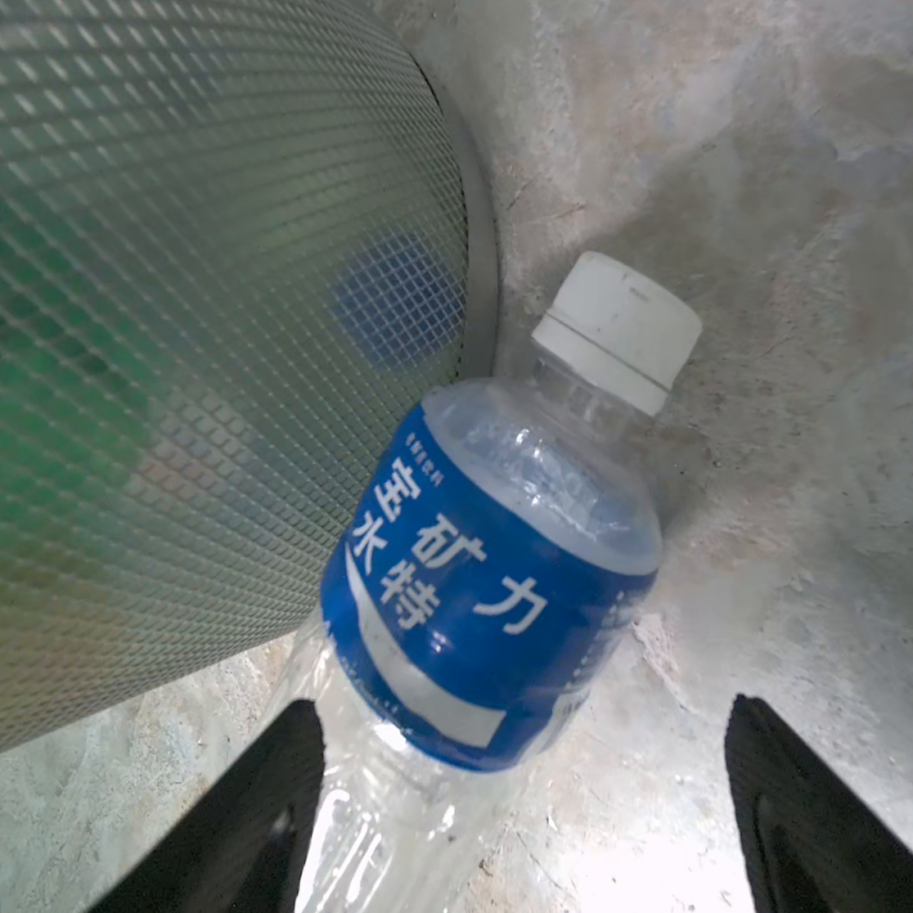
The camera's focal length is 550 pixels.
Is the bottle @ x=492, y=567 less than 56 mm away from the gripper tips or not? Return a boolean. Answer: True
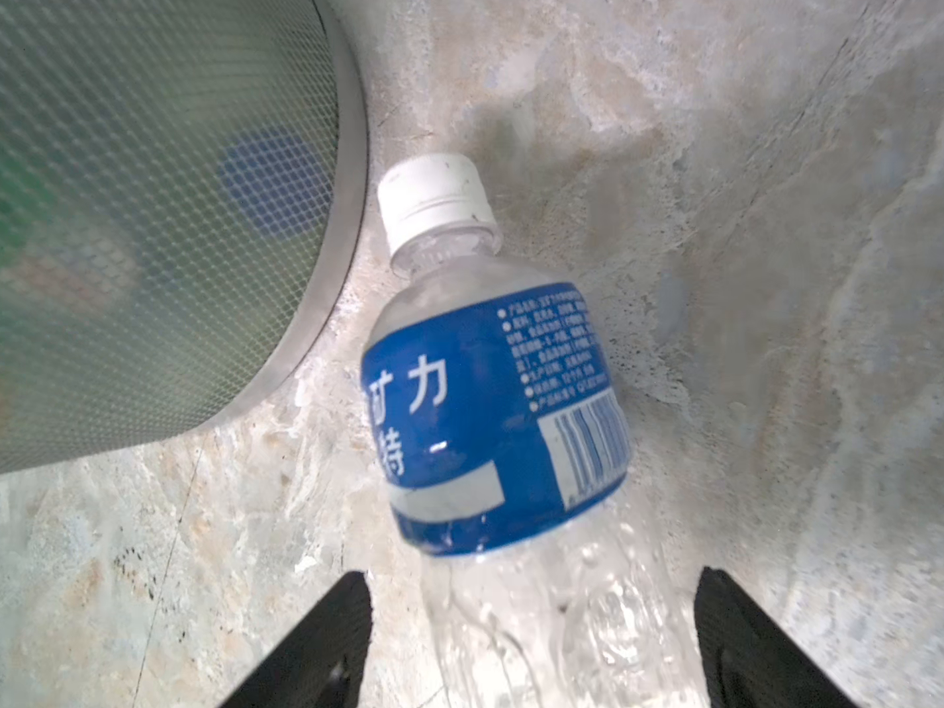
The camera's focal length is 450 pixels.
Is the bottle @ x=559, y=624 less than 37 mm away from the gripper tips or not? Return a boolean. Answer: False
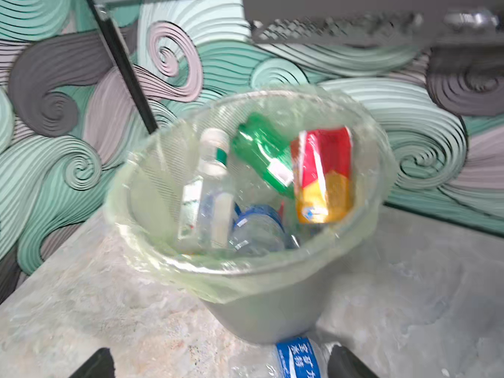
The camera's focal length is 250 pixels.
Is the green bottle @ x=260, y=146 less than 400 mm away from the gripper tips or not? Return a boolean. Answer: True
